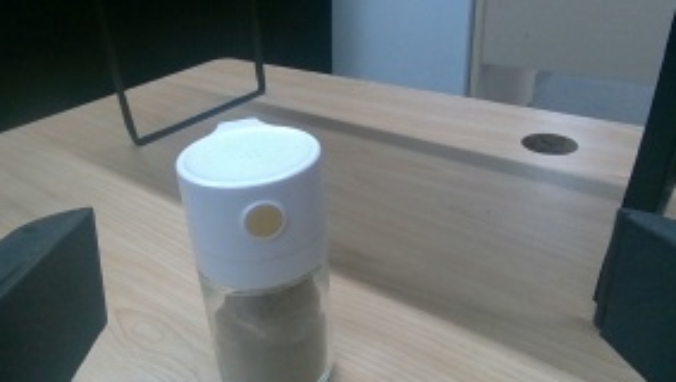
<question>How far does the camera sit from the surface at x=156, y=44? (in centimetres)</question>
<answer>120.3 centimetres</answer>
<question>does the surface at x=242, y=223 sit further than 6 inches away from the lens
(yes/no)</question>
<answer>yes</answer>
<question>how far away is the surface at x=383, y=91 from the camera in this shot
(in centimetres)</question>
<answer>84.8 centimetres</answer>
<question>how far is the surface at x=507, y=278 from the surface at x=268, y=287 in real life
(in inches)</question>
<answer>8.9 inches</answer>
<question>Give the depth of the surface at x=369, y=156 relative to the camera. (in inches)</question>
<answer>24.8 inches</answer>
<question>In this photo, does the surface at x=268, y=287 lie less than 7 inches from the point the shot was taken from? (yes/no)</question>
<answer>no</answer>
